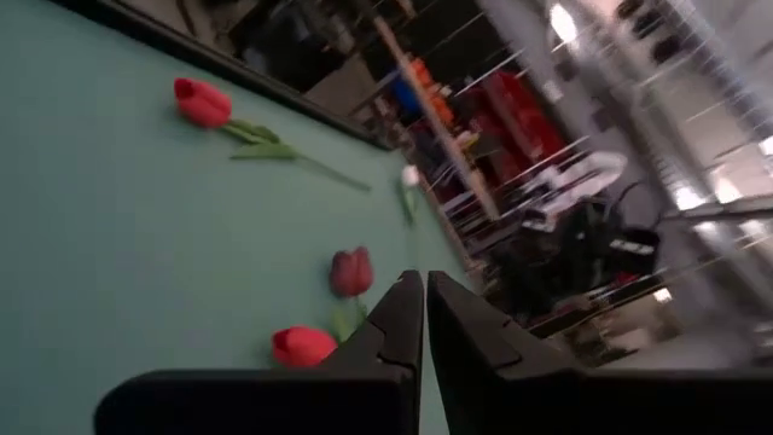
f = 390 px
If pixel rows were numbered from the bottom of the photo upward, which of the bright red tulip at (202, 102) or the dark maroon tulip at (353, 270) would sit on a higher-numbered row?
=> The bright red tulip.
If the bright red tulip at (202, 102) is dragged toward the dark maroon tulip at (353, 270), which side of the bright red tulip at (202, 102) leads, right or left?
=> Right.
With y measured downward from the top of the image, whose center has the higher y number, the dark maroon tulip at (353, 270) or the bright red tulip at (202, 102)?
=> The dark maroon tulip.
